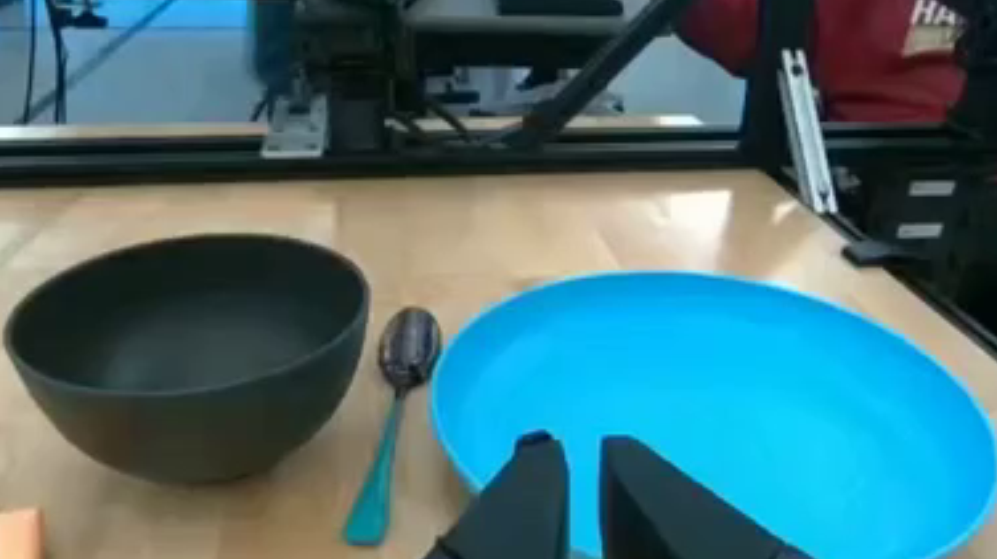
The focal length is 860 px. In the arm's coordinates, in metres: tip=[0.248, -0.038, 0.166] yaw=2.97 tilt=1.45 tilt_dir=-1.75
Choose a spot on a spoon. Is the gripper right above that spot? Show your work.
Spoon: pixel (409, 345)
Where the gripper would land: below the picture
Offset right in the picture ~ -0.060 m
Offset up in the picture ~ 0.317 m
Picture right, in the arm's axes = (cos(yaw), sin(yaw)) = (cos(2.97), sin(2.97)) = (-0.985, 0.171)
Picture up, in the arm's axes = (-sin(yaw), cos(yaw)) = (-0.171, -0.985)
Move = offset right * picture right + offset up * picture up = -0.060 * (-0.985, 0.171) + 0.317 * (-0.171, -0.985) = (0.005, -0.323) m
Target = tip + move = (0.248, -0.038) + (0.005, -0.323) = (0.253, -0.361) m
Length of the move = sqrt(0.005**2 + (-0.323)**2) = 0.323 m
Lined up (within 0.02 m)? 0.323 >= 0.02, so no
